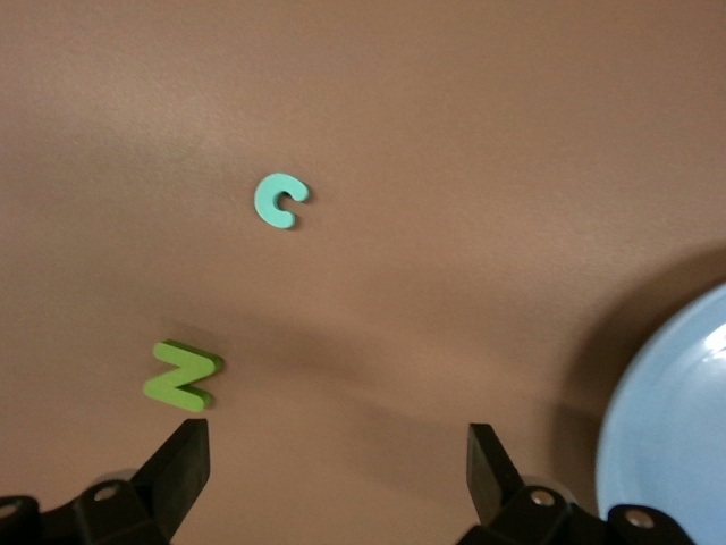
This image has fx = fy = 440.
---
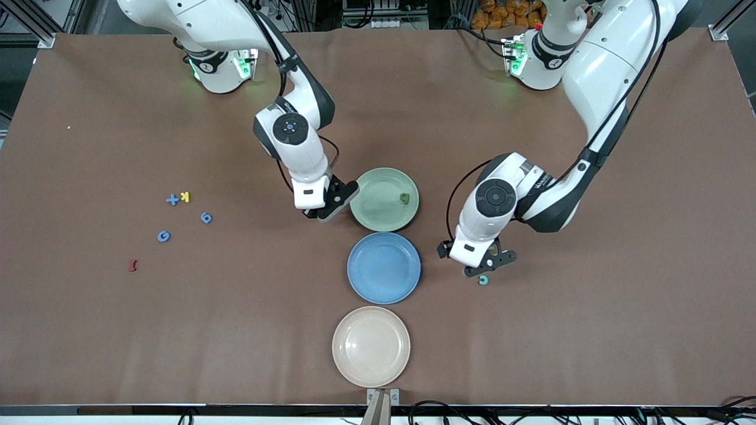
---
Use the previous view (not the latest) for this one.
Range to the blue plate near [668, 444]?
roughly 8.6 inches
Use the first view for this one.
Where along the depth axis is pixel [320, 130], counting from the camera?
roughly 8.2 inches
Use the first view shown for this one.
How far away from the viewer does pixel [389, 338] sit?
roughly 8.6 inches
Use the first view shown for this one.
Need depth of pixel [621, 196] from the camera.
roughly 8.1 inches
